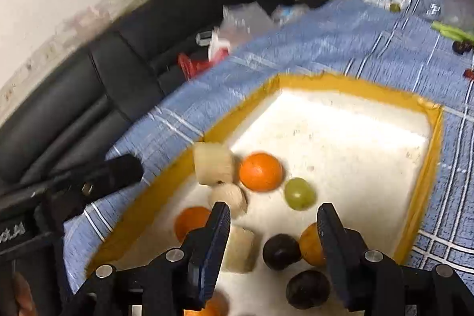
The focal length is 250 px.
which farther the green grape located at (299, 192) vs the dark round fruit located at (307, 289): The green grape.
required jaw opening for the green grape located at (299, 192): 0.9 inches.
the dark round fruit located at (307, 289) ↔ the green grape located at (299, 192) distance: 3.0 inches.
